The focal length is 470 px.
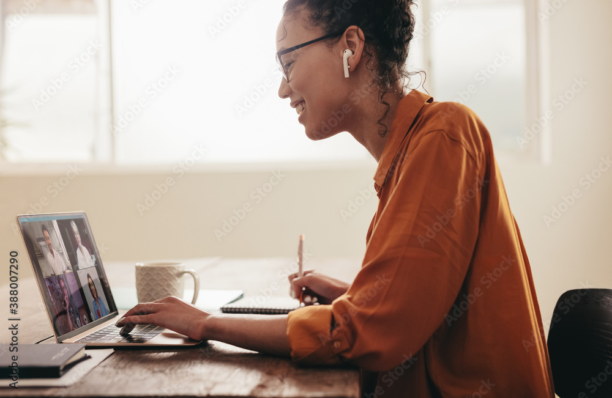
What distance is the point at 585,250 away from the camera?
10.0ft

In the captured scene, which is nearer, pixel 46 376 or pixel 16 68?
pixel 46 376

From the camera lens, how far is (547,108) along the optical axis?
122 inches

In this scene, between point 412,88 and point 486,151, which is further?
point 412,88

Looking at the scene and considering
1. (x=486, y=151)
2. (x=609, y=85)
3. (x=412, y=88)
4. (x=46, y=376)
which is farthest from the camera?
(x=609, y=85)

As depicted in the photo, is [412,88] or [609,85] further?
[609,85]

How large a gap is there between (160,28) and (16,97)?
117cm

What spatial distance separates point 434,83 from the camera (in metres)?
3.21

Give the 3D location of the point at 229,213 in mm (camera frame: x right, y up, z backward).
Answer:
(-518, -100, -3219)

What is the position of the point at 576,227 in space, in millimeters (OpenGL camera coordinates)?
(1742, -185, -3055)

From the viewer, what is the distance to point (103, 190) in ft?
10.7

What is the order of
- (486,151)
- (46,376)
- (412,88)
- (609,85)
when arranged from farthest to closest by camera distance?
(609,85) → (412,88) → (486,151) → (46,376)

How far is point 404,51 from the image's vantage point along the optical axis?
1061 millimetres

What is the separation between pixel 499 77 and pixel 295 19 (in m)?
2.54

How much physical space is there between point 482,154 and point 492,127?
8.56ft

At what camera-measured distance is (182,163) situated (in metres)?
3.28

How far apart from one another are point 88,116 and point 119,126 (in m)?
0.25

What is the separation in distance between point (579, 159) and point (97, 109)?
3.29 metres

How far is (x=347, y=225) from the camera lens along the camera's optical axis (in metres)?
3.17

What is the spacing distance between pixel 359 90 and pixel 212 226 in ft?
7.83

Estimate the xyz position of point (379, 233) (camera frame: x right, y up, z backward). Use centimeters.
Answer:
(11, -5, -73)

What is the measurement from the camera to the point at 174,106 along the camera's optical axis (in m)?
3.31

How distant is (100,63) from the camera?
333 cm
